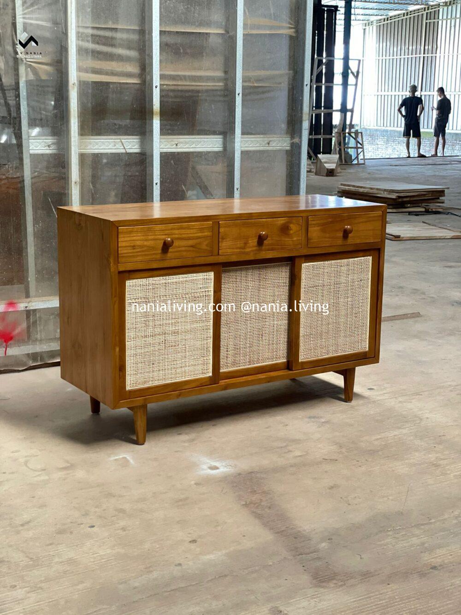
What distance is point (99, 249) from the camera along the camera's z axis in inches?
106

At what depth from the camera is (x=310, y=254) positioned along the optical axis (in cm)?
310

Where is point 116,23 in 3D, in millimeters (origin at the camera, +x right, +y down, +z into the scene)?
(-567, -1418, 3682)

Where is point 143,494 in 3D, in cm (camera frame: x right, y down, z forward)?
(-29, 63, 250)

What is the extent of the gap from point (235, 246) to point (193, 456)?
0.83 meters

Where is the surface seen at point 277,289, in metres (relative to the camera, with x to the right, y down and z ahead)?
(0.20, -0.08, 3.09)

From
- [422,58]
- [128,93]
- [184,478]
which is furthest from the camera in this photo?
[422,58]

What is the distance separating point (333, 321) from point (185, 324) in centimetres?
73

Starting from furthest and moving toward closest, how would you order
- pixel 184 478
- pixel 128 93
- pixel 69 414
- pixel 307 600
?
pixel 128 93 → pixel 69 414 → pixel 184 478 → pixel 307 600

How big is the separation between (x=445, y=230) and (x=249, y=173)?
173 inches

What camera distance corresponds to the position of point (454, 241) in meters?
7.59

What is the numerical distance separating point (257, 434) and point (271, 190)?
1.71 metres

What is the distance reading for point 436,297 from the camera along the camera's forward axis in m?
5.34

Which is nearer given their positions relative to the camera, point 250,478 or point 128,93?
point 250,478

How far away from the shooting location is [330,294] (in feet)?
10.5

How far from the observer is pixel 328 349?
326 cm

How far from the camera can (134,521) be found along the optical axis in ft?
7.63

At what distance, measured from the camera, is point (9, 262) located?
373 cm

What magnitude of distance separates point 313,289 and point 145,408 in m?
0.88

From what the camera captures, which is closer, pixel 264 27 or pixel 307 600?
pixel 307 600

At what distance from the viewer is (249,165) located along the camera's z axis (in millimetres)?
4129

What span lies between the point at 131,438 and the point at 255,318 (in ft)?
2.30

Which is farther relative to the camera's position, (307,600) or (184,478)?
(184,478)
